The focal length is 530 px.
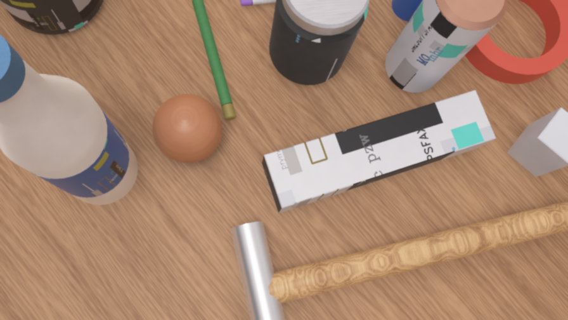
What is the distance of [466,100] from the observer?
1.511 feet

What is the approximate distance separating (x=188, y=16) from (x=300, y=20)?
153 mm

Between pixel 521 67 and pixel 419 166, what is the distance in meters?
0.134

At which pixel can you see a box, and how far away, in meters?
[376, 150], 0.442 meters

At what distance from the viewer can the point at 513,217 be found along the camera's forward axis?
45.6 cm

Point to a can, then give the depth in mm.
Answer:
(438, 40), 395 mm

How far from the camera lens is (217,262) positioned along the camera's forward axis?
444 millimetres

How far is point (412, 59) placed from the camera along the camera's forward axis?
43.9 cm

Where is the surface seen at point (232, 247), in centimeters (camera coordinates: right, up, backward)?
(-4.4, -7.4, -44.8)

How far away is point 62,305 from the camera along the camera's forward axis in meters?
0.425

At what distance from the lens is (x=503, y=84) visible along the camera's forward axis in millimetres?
506

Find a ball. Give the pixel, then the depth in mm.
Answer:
(187, 128), 410 mm

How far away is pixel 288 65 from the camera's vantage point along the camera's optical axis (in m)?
0.454

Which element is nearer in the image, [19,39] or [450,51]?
[450,51]

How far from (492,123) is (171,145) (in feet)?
0.968

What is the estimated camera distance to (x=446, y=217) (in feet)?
1.548

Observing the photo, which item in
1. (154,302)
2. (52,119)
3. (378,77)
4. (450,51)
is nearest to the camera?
(52,119)

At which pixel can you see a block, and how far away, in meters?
(543,144), 0.442 meters

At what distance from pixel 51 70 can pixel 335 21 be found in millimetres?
258

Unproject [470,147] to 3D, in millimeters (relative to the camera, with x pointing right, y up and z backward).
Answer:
(161, 11, -459)

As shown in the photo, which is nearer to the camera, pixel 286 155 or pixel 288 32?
pixel 288 32
